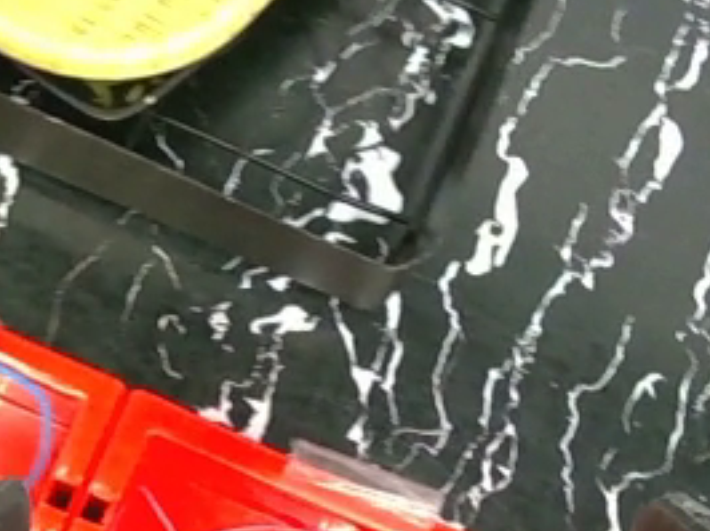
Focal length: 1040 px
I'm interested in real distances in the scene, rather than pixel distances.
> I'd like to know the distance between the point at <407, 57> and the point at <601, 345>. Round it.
14 centimeters
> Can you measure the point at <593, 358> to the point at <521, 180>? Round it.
8 centimeters
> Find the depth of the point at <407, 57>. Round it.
42 centimeters
